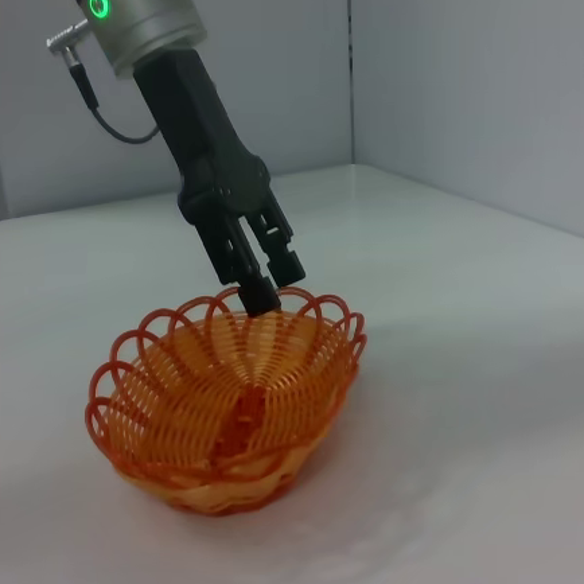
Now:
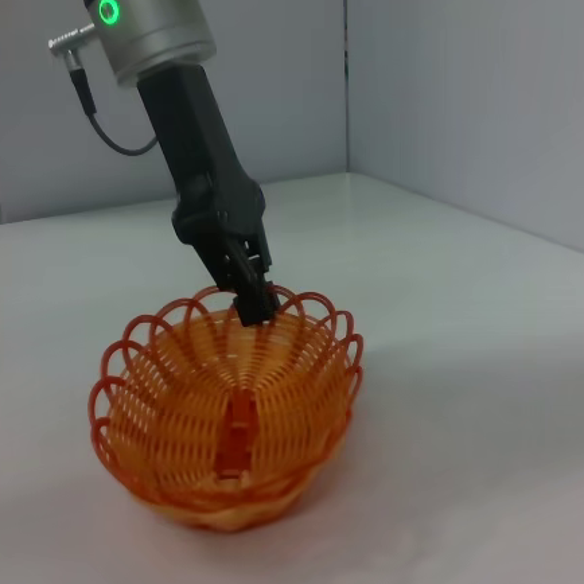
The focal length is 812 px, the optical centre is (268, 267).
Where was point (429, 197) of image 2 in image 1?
[435, 187]
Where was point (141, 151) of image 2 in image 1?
[144, 139]
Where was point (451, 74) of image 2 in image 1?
[456, 64]
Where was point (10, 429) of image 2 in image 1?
[22, 419]
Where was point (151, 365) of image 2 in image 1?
[166, 357]
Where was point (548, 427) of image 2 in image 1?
[558, 411]
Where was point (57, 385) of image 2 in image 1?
[67, 376]
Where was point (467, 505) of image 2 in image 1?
[479, 488]
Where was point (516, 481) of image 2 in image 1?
[527, 464]
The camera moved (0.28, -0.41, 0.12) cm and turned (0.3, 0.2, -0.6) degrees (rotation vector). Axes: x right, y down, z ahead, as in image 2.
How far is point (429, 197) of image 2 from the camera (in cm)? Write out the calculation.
Match in image 1: (435, 187)
Lens distortion: small
Without the rotation = (435, 187) rotated by (-0.3, -0.2, 0.6) degrees = (433, 193)
Disparity in x = 433 - 429 = 4 px, too small to triangulate
Depth by eye ~ 82.3 cm
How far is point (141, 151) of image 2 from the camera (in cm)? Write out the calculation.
Match in image 1: (144, 139)
Lens distortion: small
Without the rotation = (144, 139) rotated by (-0.3, -0.2, 0.6) degrees = (143, 142)
Disparity in y = 142 - 151 = -9 px, too small to triangulate
Depth by eye ~ 86.1 cm
